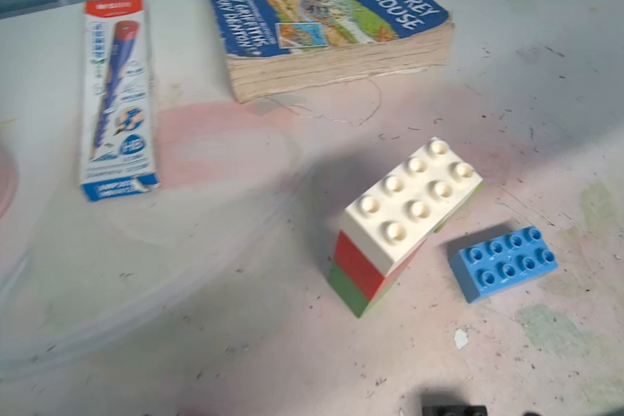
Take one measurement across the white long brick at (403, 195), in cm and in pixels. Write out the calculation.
Physical span ~ 3.2 cm
Opposite edges: (385, 176), (434, 229)
Apparent span = sqrt((434 - 385)**2 + (229 - 176)**2) = 72 px
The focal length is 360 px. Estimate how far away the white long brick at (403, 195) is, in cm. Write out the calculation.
Distance from the camera = focal length * physical span / apparent span = 360 * 3.2 / 72 = 16.0 cm
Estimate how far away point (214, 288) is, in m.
0.238
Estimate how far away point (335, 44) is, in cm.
29.4
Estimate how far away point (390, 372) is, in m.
0.226
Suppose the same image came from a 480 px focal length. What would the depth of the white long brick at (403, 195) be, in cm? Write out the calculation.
Distance from the camera = focal length * physical span / apparent span = 480 * 3.2 / 72 = 21.3 cm
